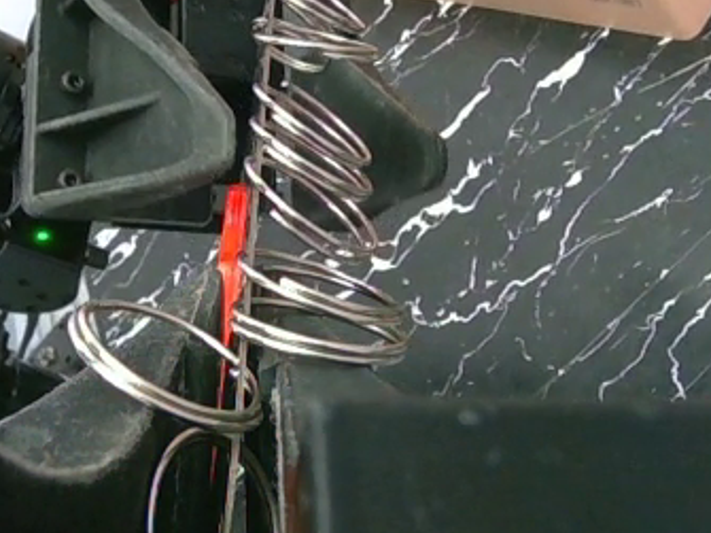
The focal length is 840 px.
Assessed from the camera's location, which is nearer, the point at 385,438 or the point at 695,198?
the point at 385,438

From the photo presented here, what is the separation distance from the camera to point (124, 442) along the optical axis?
67 mm

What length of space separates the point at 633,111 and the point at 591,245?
0.071 metres

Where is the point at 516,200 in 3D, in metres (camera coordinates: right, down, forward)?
(0.080, -0.034, 0.425)

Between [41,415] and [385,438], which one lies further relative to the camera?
[41,415]

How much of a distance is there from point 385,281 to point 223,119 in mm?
286

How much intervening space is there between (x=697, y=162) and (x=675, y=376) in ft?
0.314

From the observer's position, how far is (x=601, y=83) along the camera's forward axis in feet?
1.381

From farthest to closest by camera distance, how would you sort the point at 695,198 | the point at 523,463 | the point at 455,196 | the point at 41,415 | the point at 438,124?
the point at 438,124
the point at 455,196
the point at 695,198
the point at 41,415
the point at 523,463

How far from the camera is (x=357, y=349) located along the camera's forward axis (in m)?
0.101

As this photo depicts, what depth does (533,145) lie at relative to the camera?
1.419 ft

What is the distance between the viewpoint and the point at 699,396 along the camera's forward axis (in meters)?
0.330

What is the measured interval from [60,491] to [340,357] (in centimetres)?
5.6

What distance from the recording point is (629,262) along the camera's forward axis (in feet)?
1.215

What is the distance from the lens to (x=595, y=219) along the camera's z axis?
1.284ft

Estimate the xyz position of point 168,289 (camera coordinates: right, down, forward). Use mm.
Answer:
(-133, 16, 591)

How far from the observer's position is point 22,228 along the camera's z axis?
34.4 centimetres

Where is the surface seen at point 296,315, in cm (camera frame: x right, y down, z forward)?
(-0.8, 0.6, 11.3)

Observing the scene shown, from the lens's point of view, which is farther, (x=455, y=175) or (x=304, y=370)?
(x=455, y=175)

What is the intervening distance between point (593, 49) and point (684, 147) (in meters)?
0.084

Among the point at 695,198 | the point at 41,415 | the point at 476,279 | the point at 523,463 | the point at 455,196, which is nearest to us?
the point at 523,463

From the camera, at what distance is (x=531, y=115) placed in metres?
0.442

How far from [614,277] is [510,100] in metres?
0.128
